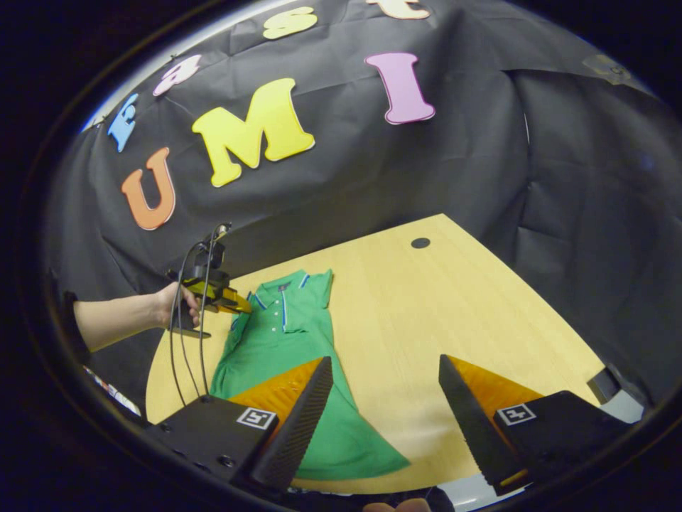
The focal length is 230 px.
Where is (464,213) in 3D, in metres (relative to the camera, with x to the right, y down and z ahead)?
(0.419, -0.171, 0.692)

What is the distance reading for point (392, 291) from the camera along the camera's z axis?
0.466 meters

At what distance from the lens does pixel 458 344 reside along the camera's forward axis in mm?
296

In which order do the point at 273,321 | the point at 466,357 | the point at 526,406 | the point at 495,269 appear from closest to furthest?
the point at 526,406 → the point at 466,357 → the point at 495,269 → the point at 273,321

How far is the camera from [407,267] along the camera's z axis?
52.0 cm

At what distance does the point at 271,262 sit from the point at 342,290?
35.4 cm

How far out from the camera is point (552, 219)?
53.4cm

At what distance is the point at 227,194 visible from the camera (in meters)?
0.632

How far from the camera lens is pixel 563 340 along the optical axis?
19.7 cm

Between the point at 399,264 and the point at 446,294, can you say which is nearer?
the point at 446,294

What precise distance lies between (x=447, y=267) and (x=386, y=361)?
0.904 ft

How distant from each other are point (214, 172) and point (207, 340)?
0.553m

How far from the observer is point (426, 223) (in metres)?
0.689

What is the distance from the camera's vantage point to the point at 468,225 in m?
0.715

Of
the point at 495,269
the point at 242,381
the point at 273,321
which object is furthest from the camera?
the point at 273,321

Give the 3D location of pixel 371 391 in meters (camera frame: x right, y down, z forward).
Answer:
(0.037, 0.227, 0.281)

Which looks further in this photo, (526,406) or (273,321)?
(273,321)

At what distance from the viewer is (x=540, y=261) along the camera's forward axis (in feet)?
2.128

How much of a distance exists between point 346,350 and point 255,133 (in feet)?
2.199

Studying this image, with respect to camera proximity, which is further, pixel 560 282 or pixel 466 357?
pixel 560 282

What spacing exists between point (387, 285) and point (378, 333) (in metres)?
0.141

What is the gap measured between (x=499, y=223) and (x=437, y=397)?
748 mm

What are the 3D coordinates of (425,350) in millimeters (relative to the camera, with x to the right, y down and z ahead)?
(128, 170, 312)
